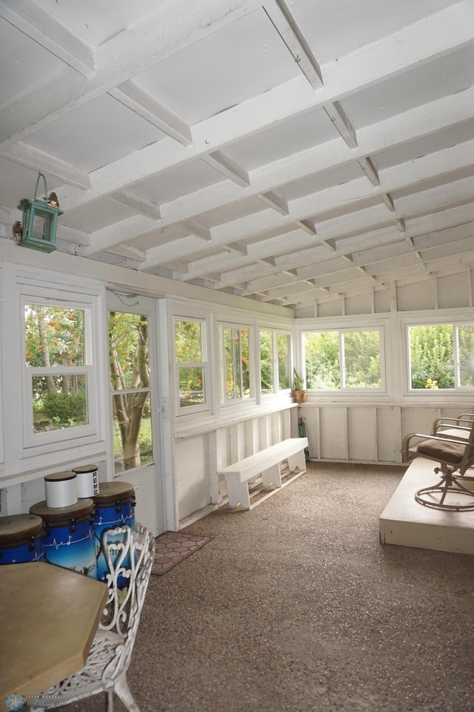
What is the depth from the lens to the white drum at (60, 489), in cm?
296.5
